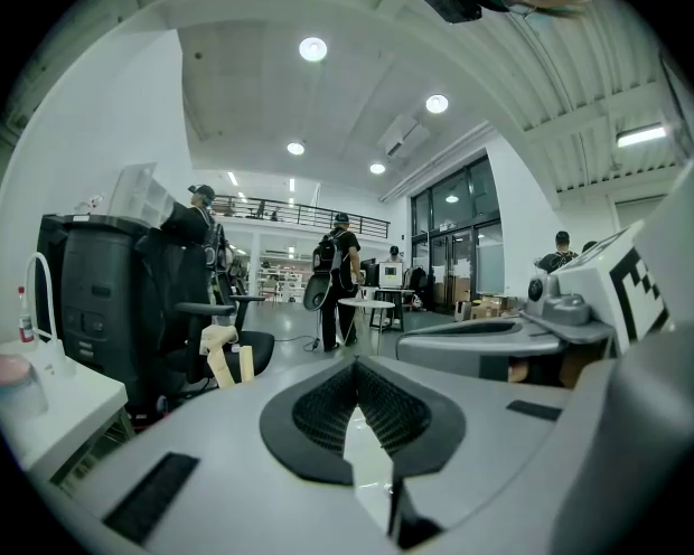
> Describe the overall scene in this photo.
This is a wide, fisheye view of a bright indoor workspace with white walls, a high ceiling and a railed upper level. Several people in dark clothes and caps are around the room, among tables, chairs and equipment. Grey gripper parts with black textured pads fill the foreground.
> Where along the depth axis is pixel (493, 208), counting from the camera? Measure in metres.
Seen from the camera, pixel (493, 208) lies at a depth of 3.14 m.
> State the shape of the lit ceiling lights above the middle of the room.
They are round.
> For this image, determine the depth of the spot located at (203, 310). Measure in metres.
From the lens, the spot located at (203, 310) is about 0.49 m away.
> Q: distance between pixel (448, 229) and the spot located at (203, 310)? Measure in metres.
The actual distance between pixel (448, 229) and the spot located at (203, 310) is close to 5.36 m.
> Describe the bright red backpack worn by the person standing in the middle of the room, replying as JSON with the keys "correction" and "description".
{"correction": "The backpack is not bright red; it is black.", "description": "A dark backpack worn on the back of a person in a cap."}
